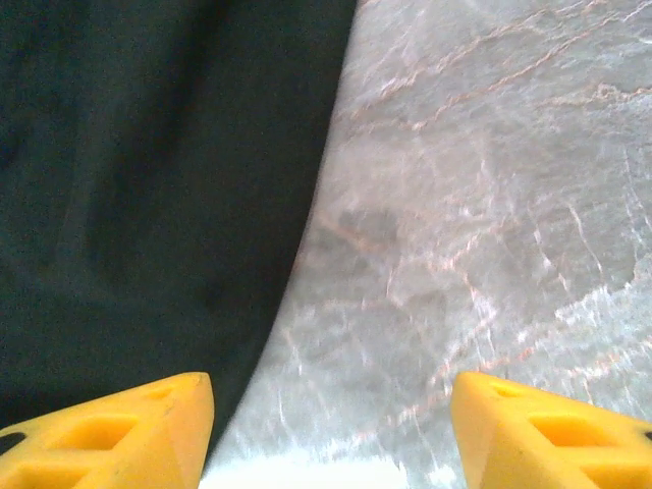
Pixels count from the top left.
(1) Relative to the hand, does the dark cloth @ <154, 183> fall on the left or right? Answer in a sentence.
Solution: With the gripper as reference, the dark cloth @ <154, 183> sits to the left.
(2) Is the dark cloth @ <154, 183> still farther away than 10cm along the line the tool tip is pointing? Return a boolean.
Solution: false
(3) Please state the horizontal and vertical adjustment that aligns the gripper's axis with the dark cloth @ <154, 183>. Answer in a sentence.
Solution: The sideways and vertical offset from the gripper's axis to the dark cloth @ <154, 183> is 6.6cm left and 2.7cm up.
